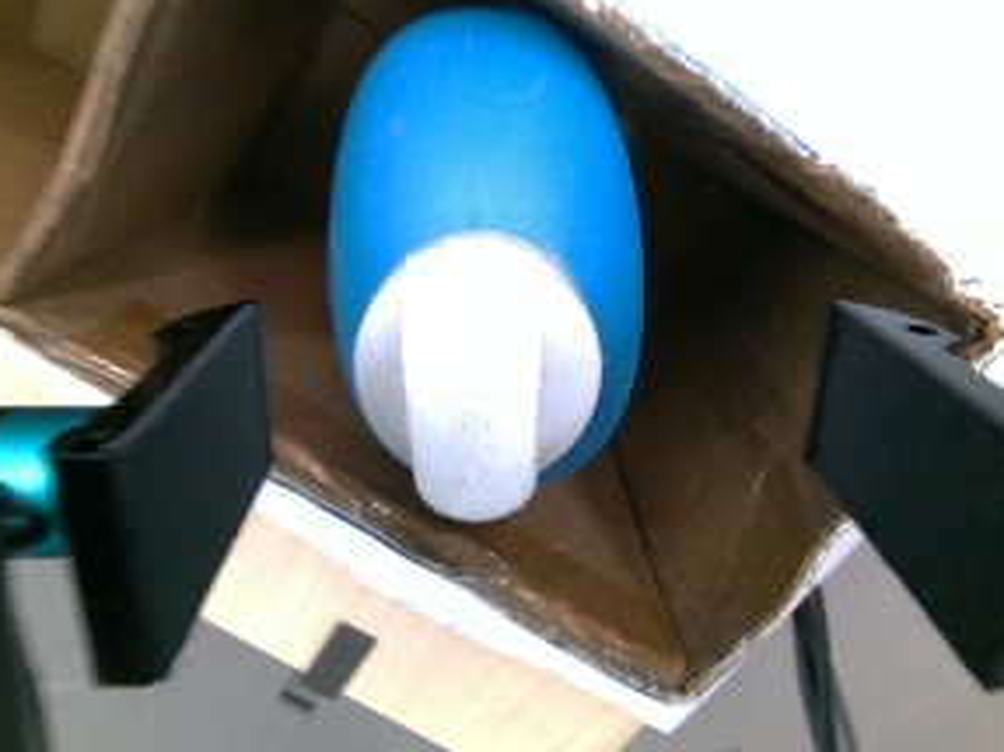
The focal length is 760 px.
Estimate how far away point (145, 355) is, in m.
0.14
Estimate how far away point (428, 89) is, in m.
0.12
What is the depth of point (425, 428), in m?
0.10
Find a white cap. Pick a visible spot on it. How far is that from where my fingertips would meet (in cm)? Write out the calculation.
Where the fingertips would meet: at (540, 383), depth: about 11.4 cm
White cap: at (477, 365), depth: about 9.1 cm
Ahead = object depth - fingertip depth = 9.1 - 11.4 = -2.3 cm
Right of the fingertips: about -0.9 cm
Down from the fingertips: about -0.4 cm
Distance = sqrt(ahead^2 + right^2 + down^2) = sqrt((-2.3)^2 + (-0.9)^2 + (-0.4)^2) = 2.5 cm
